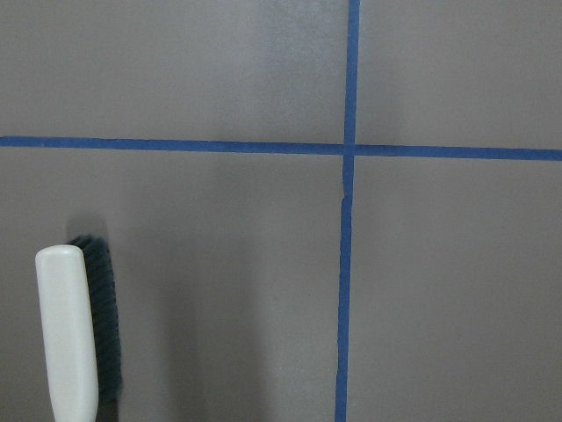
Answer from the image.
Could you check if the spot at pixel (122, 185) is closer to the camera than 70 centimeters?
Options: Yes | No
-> Yes
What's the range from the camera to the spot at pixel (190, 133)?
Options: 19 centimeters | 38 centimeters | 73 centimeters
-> 38 centimeters
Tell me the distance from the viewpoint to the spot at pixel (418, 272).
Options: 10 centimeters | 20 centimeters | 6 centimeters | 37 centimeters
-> 37 centimeters
